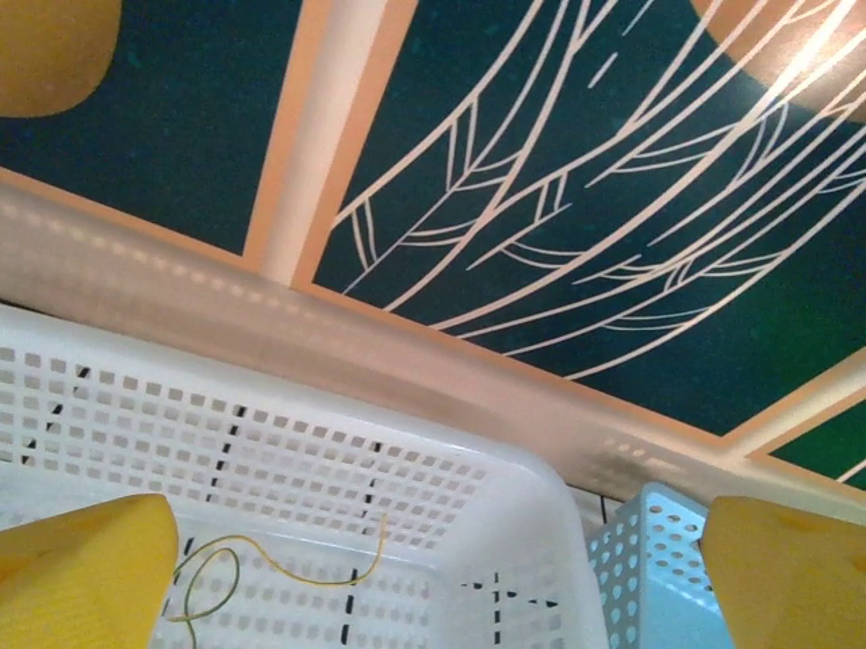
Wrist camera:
(1) If each half of the frame held a separate inventory, which half's inventory, right or left, would contain the white basket seen at (x=295, y=467)?
(A) right
(B) left
Solution: (B)
(2) Does moving the white basket seen at (x=295, y=467) to the image centre require decreasing its x-coordinate?
(A) no
(B) yes
Solution: (A)
